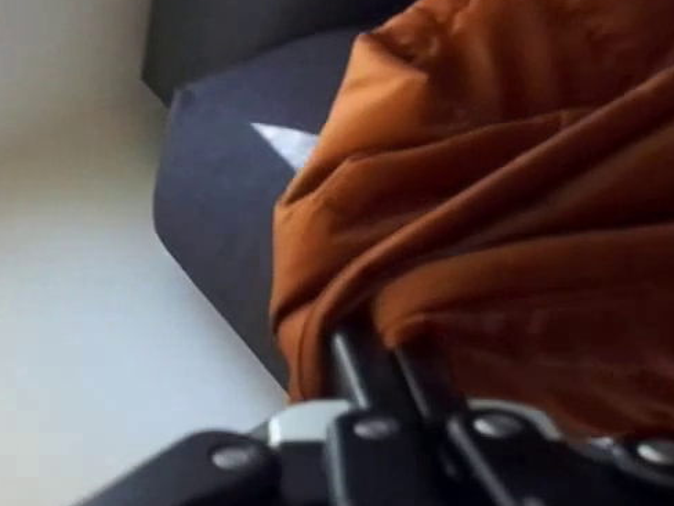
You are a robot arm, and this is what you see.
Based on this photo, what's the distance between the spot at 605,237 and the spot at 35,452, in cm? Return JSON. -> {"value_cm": 108.5}
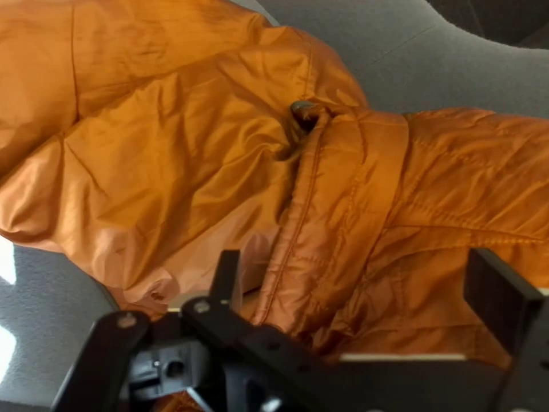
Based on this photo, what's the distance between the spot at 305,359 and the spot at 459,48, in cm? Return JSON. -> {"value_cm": 44.1}
